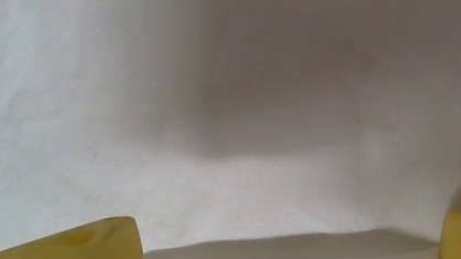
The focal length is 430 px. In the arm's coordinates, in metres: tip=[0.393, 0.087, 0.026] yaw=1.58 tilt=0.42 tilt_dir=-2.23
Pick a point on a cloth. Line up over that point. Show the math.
Cloth: pixel (232, 21)
Where the gripper would land: (306, 210)
Error right in the picture ≈ -0.017 m
Error up in the picture ≈ 0.045 m
Picture right, in the arm's axes = (cos(yaw), sin(yaw)) = (cos(1.58), sin(1.58)) = (-0.009, 1.000)
Picture up, in the arm's axes = (-sin(yaw), cos(yaw)) = (-1.000, -0.009)
Move = error right × picture right + error up × picture up = -0.017 × (-0.009, 1.000) + 0.045 × (-1.000, -0.009) = (-0.045, -0.017) m
New position = tip + move = (0.393, 0.087) + (-0.045, -0.017) = (0.348, 0.070) m
Distance to move = √((-0.045)² + (-0.017)²) = 0.048 m
Lined up to begin with (within 0.02 m)? 0.048 ≥ 0.02, so no
